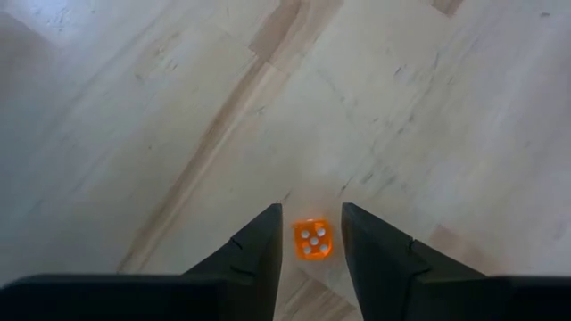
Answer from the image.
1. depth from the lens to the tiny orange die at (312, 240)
11.3 cm
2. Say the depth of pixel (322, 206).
12.1 cm
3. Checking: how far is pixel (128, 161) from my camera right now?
12.0 cm
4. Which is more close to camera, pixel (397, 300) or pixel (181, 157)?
pixel (397, 300)
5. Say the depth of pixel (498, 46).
12.7 cm
